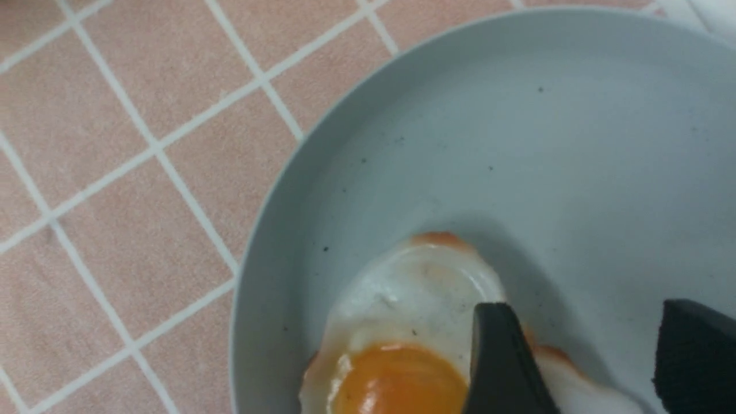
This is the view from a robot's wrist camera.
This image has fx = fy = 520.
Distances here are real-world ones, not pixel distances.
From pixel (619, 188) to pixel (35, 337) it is 19.0 cm.
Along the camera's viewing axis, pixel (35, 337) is 16.4 cm out.
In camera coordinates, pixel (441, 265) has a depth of 15.5 cm.
